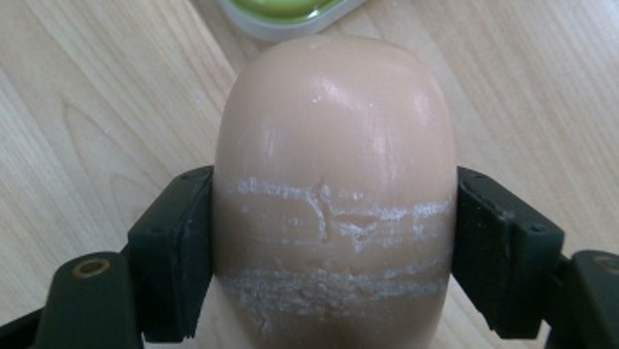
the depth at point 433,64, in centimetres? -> 14.6 cm.
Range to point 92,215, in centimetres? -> 13.9 cm.
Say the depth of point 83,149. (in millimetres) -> 138 mm.
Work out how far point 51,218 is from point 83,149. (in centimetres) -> 2.9 cm.
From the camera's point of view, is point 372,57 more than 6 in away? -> No.
